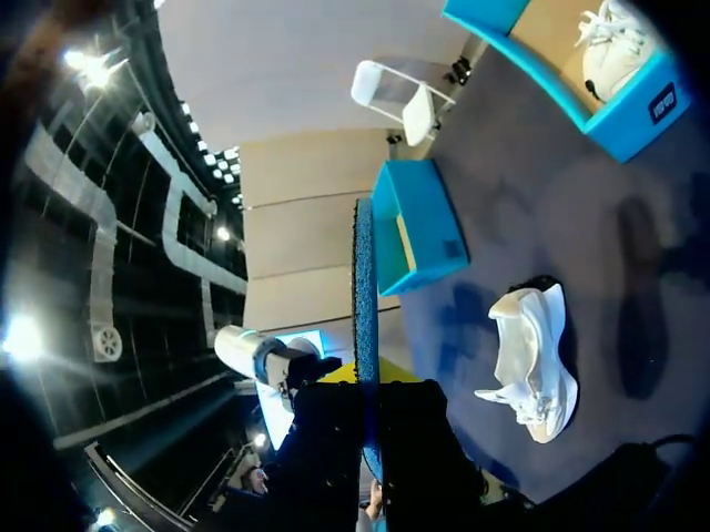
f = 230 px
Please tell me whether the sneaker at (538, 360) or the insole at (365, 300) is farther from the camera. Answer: The sneaker sits farther back.
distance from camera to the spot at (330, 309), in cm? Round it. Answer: 208 cm or so.
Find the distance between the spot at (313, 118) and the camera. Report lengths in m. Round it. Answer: I'd say 1.47 m.
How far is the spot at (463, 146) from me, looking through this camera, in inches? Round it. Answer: 17 in from the camera.
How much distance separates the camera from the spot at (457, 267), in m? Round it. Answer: Its depth is about 0.54 m.
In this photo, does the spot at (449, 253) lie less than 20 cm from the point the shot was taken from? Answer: Nope.
